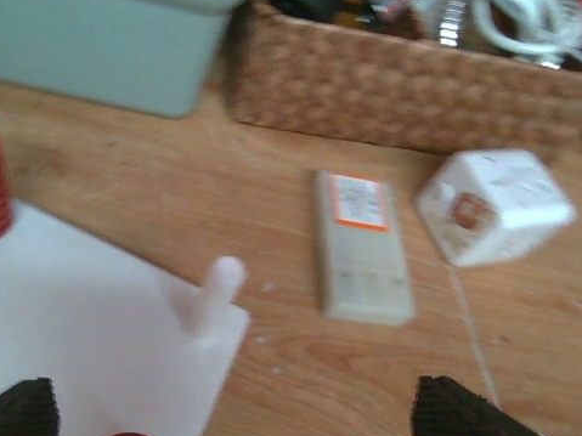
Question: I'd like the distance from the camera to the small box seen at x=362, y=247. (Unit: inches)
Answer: around 11 inches

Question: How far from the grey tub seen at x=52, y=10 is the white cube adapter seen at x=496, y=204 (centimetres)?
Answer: around 26 centimetres

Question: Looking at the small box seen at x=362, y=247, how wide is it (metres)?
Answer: around 0.05 metres

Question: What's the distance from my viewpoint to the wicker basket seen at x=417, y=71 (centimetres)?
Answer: around 29 centimetres

